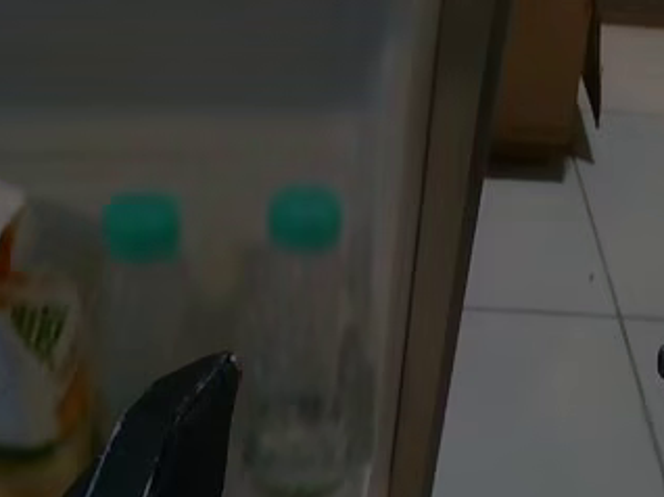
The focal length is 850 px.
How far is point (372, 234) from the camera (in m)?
0.363
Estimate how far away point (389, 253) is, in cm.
37.3
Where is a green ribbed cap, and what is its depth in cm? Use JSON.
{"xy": [143, 232], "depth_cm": 31.5}
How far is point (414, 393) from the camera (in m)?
0.467
